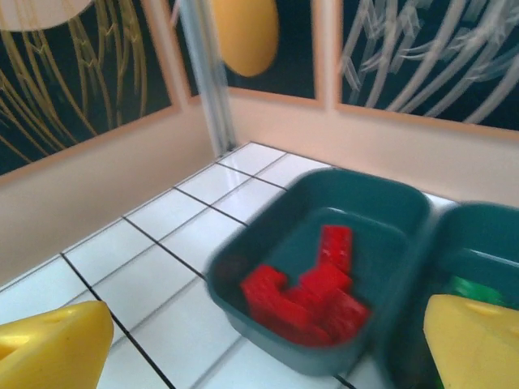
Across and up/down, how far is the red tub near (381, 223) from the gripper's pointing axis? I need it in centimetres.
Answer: right by 15.3 centimetres and down by 13.9 centimetres
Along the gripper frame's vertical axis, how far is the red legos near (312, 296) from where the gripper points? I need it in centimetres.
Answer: down by 15.0 centimetres
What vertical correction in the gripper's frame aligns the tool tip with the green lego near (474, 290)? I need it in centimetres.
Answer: down by 11.1 centimetres
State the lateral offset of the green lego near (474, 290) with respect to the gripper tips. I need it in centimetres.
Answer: right by 17.4 centimetres
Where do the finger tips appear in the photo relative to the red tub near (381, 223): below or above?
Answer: below
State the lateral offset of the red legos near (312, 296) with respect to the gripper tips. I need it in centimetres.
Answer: right by 4.9 centimetres
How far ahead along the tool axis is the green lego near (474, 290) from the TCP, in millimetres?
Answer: 131 millimetres
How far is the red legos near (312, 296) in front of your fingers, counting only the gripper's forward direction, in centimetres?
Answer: 16.6 centimetres
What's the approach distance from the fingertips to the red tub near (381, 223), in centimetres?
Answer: 28.3 centimetres
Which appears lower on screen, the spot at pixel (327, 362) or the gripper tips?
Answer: the spot at pixel (327, 362)
